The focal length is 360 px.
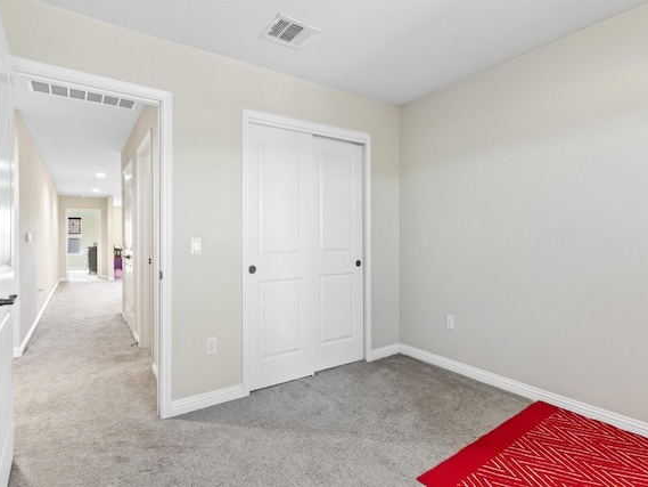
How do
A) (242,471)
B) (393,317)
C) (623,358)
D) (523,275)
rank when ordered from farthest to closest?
(393,317)
(523,275)
(623,358)
(242,471)

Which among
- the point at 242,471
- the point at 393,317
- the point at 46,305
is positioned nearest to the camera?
the point at 242,471

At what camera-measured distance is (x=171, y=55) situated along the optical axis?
2.46 metres

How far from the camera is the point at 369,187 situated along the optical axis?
3.59 metres

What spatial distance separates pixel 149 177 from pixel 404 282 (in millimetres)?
2699

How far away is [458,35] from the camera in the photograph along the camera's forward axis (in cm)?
248

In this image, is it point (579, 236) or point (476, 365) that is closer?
point (579, 236)

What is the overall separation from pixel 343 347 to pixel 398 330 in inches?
27.5

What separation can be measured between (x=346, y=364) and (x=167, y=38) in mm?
3024

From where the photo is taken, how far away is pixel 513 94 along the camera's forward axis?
286 cm

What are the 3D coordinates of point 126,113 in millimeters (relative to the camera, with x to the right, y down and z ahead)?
(-2051, -1349, 3708)

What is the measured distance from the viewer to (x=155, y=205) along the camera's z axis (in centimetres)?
311

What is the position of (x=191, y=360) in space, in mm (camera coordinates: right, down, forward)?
(-943, 835, 2555)

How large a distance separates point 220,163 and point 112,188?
8440 mm

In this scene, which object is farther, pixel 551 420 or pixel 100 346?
pixel 100 346

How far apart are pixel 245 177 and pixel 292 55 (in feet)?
3.16

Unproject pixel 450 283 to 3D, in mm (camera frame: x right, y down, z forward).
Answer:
(1147, 364, 3349)

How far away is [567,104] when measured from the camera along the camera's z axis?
2.56m

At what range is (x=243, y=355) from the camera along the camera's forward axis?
110 inches

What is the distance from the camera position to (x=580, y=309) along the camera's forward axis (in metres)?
2.52

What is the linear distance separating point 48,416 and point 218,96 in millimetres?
2529

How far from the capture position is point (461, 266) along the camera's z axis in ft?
10.7

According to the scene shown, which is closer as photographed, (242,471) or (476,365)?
(242,471)
